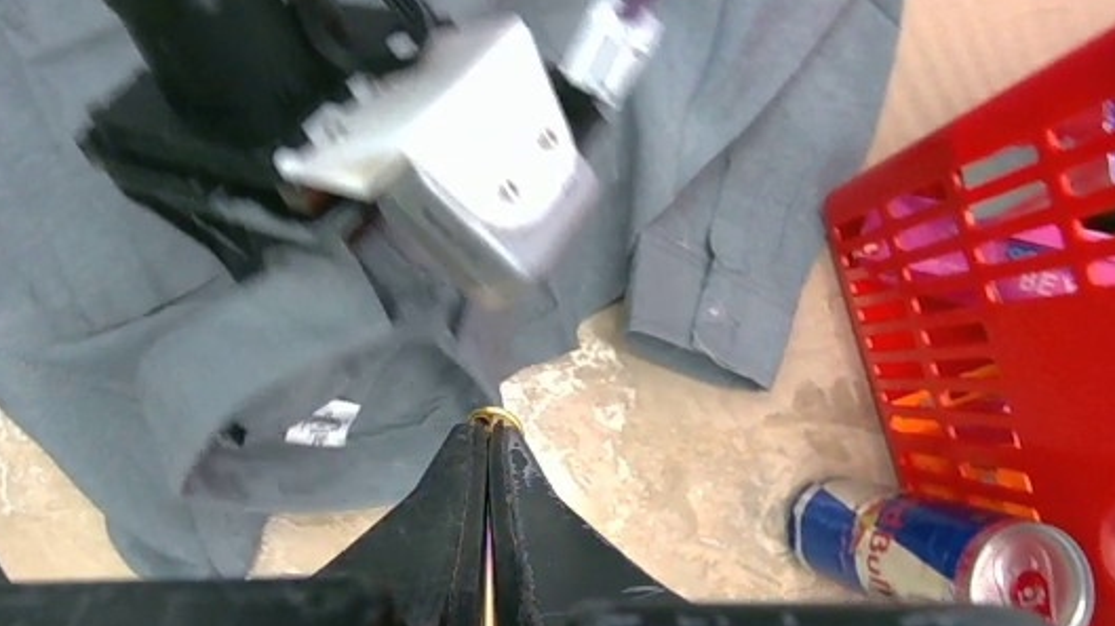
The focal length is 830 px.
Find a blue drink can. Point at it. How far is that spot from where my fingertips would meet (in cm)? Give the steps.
Where the fingertips would meet: pixel (489, 444), depth ≈ 14.9 cm
Blue drink can: pixel (875, 540), depth ≈ 35.0 cm
Ahead = object depth - fingertip depth = 35.0 - 14.9 = 20.1 cm
Right of the fingertips ≈ 16.2 cm
Down from the fingertips ≈ 6.6 cm
Straight-line distance = √(ahead² + right² + down²) = √(20.1² + 16.2² + 6.6²) = 26.6 cm
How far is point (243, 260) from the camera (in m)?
0.30
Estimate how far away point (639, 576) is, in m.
0.08
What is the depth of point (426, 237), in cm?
20.5
